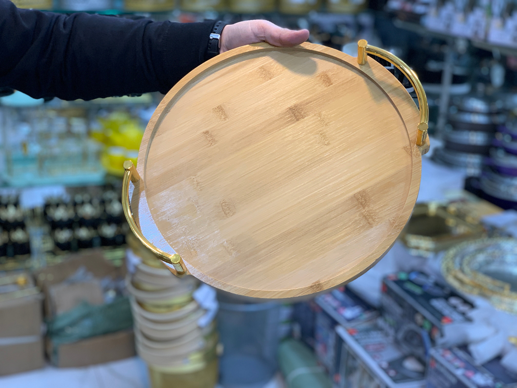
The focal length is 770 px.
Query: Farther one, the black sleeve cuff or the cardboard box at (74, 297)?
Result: The cardboard box
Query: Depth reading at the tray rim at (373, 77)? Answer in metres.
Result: 0.960m
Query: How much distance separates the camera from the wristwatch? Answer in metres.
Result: 1.035m
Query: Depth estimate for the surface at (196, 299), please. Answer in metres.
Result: 1.808m
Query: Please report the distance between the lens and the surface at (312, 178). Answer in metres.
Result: 0.946m
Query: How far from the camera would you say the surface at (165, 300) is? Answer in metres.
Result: 1.793m
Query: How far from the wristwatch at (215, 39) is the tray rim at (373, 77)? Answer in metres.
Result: 0.224m
